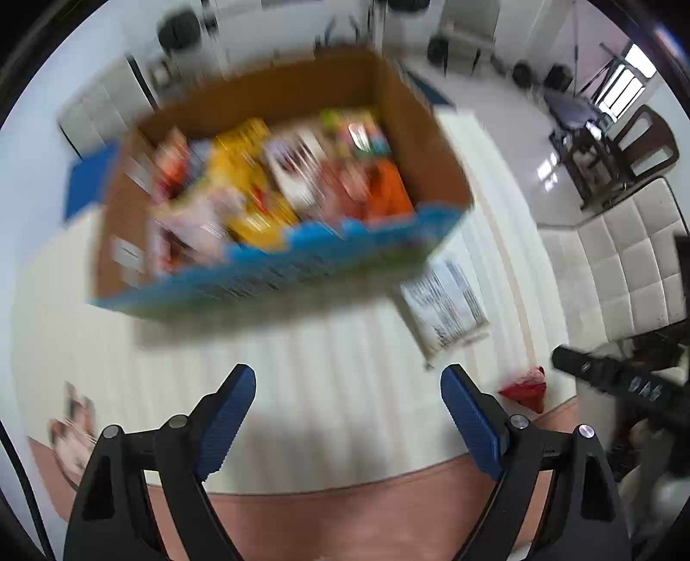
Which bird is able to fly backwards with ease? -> The hummingbird can fly backwards with ease.
Say how far the white ribbed table cover @ (327, 345) is from the red packet @ (524, 390). Answer in a sentence. -> A straight line from the white ribbed table cover @ (327, 345) to the red packet @ (524, 390) would be 23 cm long.
What's the range from the camera to the cardboard box @ (401, 142)? Answer in a sentence. -> The camera's distance to the cardboard box @ (401, 142) comes out to 27 cm.
At what distance from the camera does the white ribbed table cover @ (327, 345) appear? Answer in a sentence. -> The estimated depth of the white ribbed table cover @ (327, 345) from the camera is 26 cm.
Could you estimate how far the red packet @ (524, 390) is from the camera? Answer in a sentence. -> Judging by eye, the red packet @ (524, 390) is 23 cm from the camera.
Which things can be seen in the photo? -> A gripper, a table, an open box of packets, loose packets, and chairs in the background.
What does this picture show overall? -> A two-fingered gripper is held over a table with a striped cover, where an open cardboard box full of colourful packets sits with a couple of loose packets beside it.
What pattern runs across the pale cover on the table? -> Soft, light stripes
